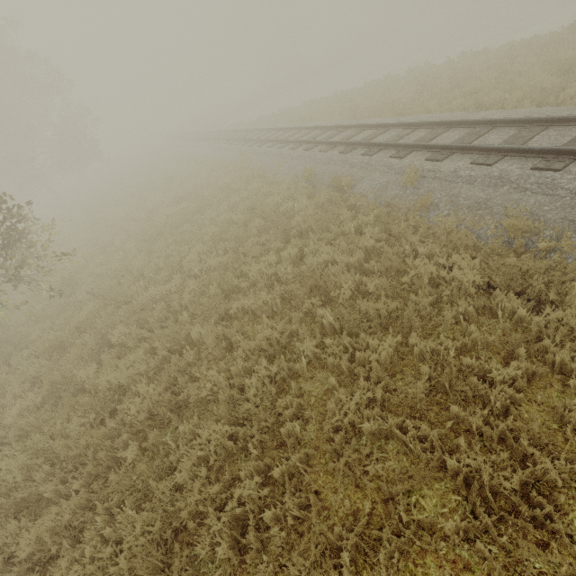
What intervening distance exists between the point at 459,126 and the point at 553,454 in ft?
28.1

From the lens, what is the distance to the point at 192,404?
478 centimetres

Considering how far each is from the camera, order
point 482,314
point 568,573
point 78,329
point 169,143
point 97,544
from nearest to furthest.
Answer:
point 568,573 < point 97,544 < point 482,314 < point 78,329 < point 169,143

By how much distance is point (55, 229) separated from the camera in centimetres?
1891

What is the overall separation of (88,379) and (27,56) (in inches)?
1265

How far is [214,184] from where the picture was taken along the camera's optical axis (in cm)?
1346

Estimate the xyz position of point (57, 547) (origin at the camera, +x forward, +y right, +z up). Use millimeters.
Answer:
(3656, -2931, -3296)

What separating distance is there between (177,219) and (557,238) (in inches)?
439

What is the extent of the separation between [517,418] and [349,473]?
203 centimetres

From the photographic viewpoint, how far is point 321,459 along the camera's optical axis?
3.68 metres

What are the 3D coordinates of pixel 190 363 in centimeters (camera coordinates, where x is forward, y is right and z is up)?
(566, -192, -148)

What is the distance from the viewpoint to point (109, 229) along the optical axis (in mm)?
13609

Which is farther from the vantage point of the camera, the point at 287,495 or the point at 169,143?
the point at 169,143

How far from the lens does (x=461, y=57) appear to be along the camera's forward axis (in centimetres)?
1583

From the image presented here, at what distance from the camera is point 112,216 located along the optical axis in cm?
1642

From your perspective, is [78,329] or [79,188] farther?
[79,188]

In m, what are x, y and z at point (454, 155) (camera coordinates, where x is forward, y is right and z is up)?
(7.22, 4.16, 3.33)

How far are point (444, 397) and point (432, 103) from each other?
12.2 meters

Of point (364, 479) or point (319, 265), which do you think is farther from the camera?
point (319, 265)

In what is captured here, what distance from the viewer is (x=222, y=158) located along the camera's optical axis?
59.6 ft

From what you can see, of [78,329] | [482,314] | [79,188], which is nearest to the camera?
[482,314]

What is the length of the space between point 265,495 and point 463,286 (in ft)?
13.3
